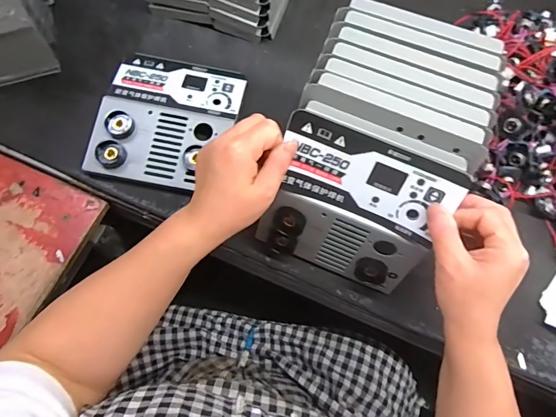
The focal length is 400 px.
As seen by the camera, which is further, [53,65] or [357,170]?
[53,65]

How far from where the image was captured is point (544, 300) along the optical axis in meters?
0.438

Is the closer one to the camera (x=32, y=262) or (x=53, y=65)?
(x=32, y=262)

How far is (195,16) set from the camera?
20.72 inches

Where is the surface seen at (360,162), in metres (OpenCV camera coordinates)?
(0.069, -0.039, 0.335)

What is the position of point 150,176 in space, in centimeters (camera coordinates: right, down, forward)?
(-14.4, -3.7, 45.0)

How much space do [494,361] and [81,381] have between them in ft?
1.063

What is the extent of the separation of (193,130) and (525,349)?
0.431m

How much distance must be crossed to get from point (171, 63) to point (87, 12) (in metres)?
0.170

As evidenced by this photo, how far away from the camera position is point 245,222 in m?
0.329

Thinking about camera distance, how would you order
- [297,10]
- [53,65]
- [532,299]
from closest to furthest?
[532,299], [53,65], [297,10]

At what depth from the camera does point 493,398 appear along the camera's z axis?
0.990 ft

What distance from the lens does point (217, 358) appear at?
0.521 m

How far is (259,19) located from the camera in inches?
19.96

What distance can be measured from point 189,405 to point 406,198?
0.782ft

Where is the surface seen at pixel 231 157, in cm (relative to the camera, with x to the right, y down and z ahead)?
(-3.7, -4.0, 31.2)

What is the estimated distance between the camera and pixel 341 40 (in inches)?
13.24

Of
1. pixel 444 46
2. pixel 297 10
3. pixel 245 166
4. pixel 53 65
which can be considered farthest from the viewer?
pixel 297 10

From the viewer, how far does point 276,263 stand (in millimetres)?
440

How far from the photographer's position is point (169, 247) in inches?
12.73

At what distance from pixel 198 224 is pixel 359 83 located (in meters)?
0.175

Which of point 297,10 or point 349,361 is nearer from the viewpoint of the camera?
point 349,361

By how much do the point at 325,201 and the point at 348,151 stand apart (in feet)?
0.177
